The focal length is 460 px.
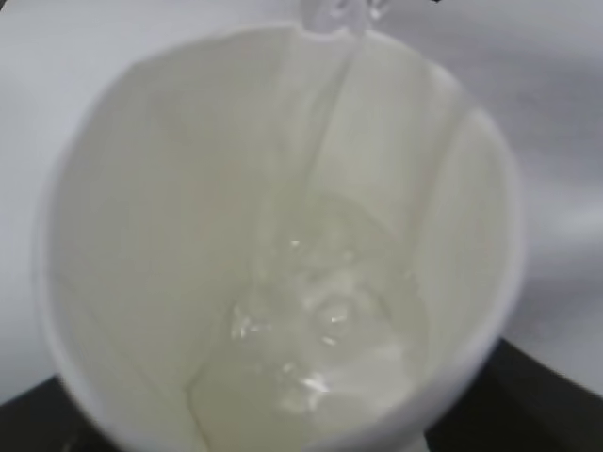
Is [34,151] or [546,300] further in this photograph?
[34,151]

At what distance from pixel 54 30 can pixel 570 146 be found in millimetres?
318

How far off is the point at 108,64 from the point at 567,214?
0.262 m

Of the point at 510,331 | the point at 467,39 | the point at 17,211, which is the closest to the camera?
the point at 510,331

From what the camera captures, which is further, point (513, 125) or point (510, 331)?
point (513, 125)

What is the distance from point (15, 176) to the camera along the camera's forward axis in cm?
22.9

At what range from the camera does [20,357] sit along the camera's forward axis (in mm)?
172

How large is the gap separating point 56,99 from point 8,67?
5.3cm

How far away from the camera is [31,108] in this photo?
261mm

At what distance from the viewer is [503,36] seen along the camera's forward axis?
0.277 m

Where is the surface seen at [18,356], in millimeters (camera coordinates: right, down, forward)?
(-105, 54, 172)

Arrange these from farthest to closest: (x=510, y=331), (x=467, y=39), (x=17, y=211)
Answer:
(x=467, y=39)
(x=17, y=211)
(x=510, y=331)

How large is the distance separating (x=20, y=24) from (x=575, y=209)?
354 millimetres

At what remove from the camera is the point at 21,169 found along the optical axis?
0.232 m

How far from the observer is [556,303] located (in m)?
0.174

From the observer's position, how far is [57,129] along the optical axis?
0.249 metres

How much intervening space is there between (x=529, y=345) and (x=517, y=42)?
0.186 metres

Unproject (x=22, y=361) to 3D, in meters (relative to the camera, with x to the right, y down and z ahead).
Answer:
(-0.103, 0.056, 0.171)

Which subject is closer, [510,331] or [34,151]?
[510,331]

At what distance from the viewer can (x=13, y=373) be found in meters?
0.168

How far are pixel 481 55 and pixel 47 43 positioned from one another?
270 mm

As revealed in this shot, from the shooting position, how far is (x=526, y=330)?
169 mm

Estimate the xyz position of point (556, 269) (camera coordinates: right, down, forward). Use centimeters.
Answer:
(9.9, 2.4, 18.2)
